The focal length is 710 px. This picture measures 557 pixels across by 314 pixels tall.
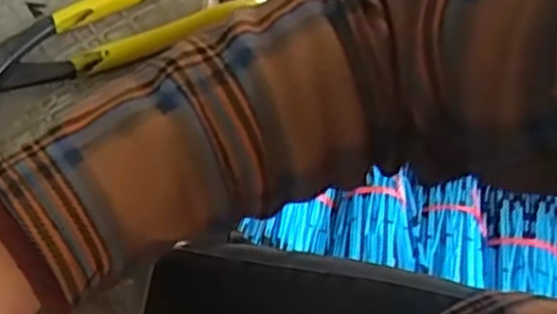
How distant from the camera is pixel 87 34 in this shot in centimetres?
38.8

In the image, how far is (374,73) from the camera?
0.277m

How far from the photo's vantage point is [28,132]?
353mm

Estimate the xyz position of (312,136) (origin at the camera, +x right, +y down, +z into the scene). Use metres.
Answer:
(0.012, -0.007, 0.277)

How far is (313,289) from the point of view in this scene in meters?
0.490

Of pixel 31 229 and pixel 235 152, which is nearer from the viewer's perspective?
pixel 31 229

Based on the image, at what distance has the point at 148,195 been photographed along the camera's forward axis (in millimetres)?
249

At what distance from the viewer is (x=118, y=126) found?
0.251 metres

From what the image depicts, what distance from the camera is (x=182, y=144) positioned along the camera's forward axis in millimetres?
252

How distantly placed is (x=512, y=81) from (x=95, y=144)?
143 millimetres

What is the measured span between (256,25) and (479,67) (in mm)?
81

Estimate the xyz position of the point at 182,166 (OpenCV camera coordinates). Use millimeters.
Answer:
(-35, 4, 254)

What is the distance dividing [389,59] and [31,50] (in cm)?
20.3

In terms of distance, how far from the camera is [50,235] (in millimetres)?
227

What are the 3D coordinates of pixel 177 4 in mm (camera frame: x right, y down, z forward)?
(-59, -87, 408)

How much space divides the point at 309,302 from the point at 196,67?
25.6 centimetres

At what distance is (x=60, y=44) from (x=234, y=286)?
0.639ft

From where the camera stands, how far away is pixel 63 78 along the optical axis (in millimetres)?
367

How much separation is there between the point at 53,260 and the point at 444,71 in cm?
15.3
